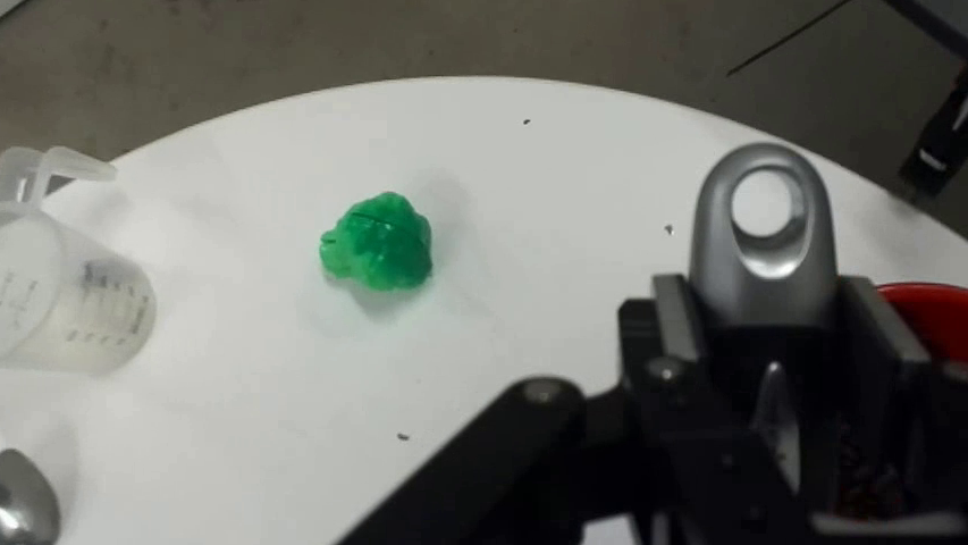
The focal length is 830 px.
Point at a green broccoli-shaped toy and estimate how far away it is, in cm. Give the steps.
Position in the image: (379, 245)
Edges: (320, 243), (431, 243)
Size in the image = 431 - 320 = 111 px
Real size ≈ 5.8 cm
Depth = focal length · real size / size in the image = 830 · 5.8 / 111 = 43.4 cm
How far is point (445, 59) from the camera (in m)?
1.376
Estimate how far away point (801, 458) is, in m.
0.144
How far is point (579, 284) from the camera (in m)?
0.447
